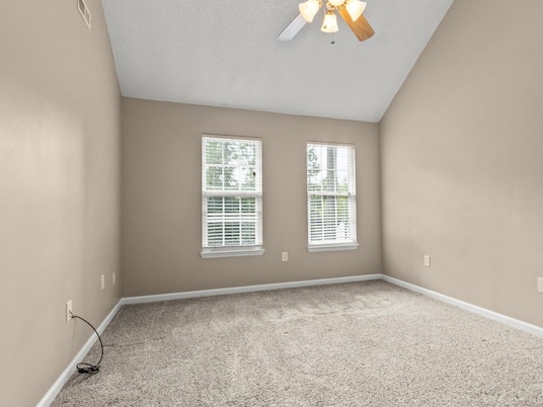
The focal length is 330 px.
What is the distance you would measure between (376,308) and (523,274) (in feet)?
4.31

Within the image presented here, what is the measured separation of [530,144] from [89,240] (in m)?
3.47

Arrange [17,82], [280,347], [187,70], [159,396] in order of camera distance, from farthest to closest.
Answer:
[187,70] > [280,347] > [159,396] > [17,82]

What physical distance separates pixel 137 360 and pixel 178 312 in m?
1.07

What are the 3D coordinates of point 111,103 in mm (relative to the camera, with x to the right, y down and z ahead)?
(-1538, -969, 3283)

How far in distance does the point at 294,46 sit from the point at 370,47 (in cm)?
86

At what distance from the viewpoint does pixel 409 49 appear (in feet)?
11.9

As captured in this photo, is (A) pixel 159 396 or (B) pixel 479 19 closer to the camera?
(A) pixel 159 396

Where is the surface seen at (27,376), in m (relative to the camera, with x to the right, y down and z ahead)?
(-1.11, 0.79, 1.59)

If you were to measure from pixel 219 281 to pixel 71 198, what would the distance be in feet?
7.24

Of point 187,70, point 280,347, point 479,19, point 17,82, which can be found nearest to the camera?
point 17,82

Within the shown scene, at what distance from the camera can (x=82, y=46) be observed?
7.71 ft

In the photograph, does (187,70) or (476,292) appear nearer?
(476,292)

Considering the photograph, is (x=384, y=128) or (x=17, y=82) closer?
(x=17, y=82)

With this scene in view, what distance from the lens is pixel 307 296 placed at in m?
3.83

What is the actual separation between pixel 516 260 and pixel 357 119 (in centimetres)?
269

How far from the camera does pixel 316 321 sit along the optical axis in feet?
9.73

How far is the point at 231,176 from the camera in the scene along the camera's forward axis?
163 inches

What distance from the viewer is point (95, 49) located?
2.68 metres

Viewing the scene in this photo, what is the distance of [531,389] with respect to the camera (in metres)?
1.73

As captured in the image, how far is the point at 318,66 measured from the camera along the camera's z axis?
375 cm

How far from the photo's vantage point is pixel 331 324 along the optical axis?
2.87 metres

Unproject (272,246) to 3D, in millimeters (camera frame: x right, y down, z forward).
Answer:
(15, 548, 4214)
